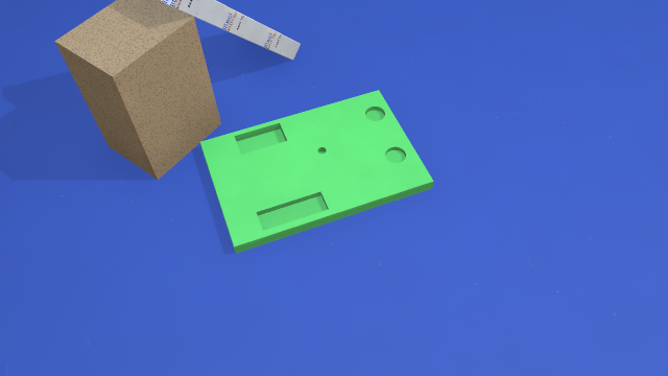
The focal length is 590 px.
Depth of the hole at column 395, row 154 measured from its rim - 0.4 cm
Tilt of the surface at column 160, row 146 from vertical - 0°
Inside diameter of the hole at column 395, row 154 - 1.7 cm
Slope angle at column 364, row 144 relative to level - 0°
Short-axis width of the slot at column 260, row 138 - 2.2 cm
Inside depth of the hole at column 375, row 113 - 0.5 cm
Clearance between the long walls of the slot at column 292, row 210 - 1.8 cm
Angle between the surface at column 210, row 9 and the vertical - 0°
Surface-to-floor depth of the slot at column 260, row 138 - 0.8 cm
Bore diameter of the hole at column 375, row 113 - 1.8 cm
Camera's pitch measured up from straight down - 36°
